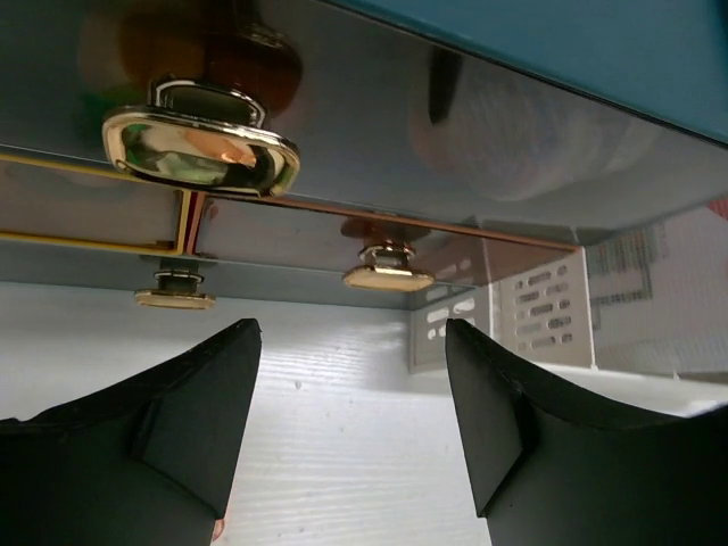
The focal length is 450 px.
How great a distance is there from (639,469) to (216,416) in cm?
9.0

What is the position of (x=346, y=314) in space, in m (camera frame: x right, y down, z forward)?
(-0.015, 0.025, 0.312)

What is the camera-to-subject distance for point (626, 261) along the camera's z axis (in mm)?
311

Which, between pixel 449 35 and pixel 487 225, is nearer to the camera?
pixel 449 35

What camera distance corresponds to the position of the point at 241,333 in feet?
0.42

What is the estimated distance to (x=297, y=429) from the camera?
0.28m

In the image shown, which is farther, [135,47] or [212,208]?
[212,208]

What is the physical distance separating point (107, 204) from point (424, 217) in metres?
0.10

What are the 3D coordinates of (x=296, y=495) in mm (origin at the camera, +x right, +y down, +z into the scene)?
(-43, 130, 267)

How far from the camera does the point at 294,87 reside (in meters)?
0.09

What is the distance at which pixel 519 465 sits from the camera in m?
0.08

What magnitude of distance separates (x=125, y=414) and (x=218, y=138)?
53mm

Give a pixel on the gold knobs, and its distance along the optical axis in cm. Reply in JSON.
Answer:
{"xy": [389, 272], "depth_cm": 18.5}

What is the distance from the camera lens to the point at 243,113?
0.09 m

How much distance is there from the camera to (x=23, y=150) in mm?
109

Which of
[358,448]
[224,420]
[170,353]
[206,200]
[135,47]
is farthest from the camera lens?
[358,448]

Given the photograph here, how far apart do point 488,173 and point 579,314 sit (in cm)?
20.3

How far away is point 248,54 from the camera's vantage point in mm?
82
